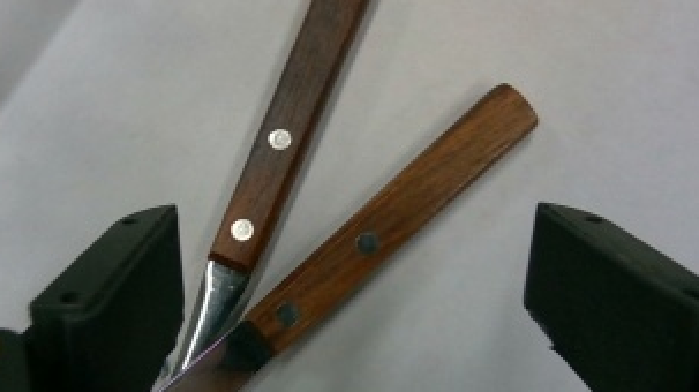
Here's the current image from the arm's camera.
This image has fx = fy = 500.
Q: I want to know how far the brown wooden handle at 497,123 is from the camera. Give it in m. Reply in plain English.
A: Relative to the camera, the brown wooden handle at 497,123 sits at a depth of 0.138 m.
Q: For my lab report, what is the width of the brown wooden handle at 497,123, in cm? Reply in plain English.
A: Edge to edge, the brown wooden handle at 497,123 spans 1.3 cm.
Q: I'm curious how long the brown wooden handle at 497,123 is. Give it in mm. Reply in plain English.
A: Judging from the image, the brown wooden handle at 497,123 is about 95 mm long.
